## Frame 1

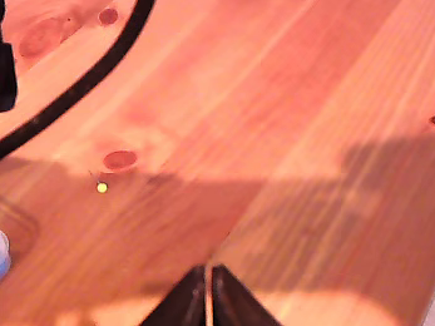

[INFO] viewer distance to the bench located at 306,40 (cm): 33
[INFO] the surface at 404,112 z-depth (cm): 31
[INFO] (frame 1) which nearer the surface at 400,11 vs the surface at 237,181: surface at 237,181
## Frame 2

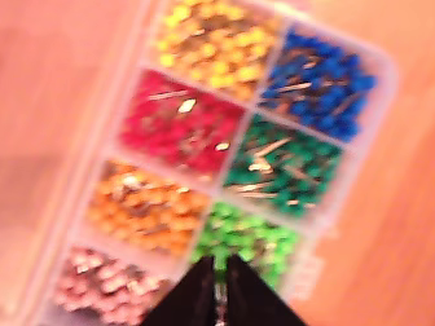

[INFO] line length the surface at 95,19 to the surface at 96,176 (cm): 4
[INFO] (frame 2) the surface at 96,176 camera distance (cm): 16
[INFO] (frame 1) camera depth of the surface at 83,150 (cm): 27
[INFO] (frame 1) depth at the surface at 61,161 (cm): 27
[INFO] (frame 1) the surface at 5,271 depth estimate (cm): 23
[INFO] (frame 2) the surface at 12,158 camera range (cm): 17
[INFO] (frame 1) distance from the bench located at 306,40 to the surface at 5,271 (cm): 21
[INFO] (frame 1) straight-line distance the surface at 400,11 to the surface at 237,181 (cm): 17
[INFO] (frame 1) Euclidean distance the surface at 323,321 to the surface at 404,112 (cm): 13
